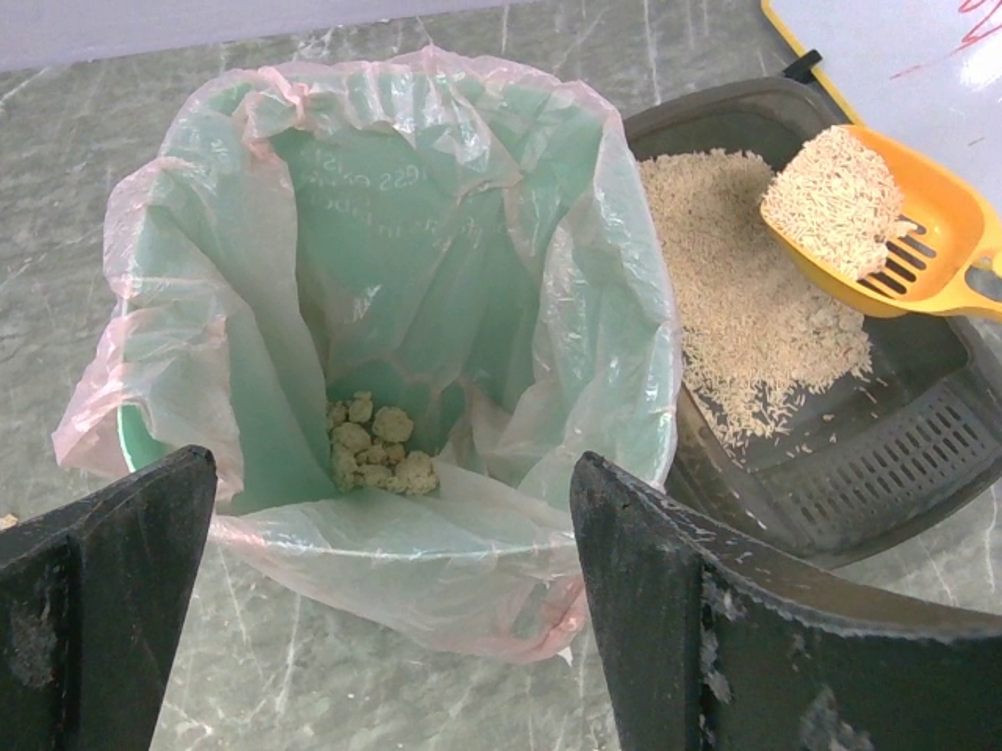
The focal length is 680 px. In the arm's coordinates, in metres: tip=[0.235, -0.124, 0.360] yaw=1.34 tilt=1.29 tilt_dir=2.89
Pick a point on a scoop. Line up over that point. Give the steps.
Scoop: pixel (955, 238)
Where the gripper would land: (376, 535)
Gap right in the image ≈ 0.315 m
Gap up in the image ≈ 0.179 m
Image right, in the arm's axes = (cos(yaw), sin(yaw)) = (cos(1.34), sin(1.34)) = (0.229, 0.973)
Image up, in the arm's axes = (-sin(yaw), cos(yaw)) = (-0.973, 0.229)
Move = gap right * image right + gap up * image up = 0.315 * (0.229, 0.973) + 0.179 * (-0.973, 0.229) = (-0.102, 0.347) m
New position = tip + move = (0.235, -0.124) + (-0.102, 0.347) = (0.133, 0.223) m
Length of the move = sqrt((-0.102)^2 + 0.347^2) = 0.362 m
Lined up to begin with (within 0.02 m)? 0.362 >= 0.02, so no
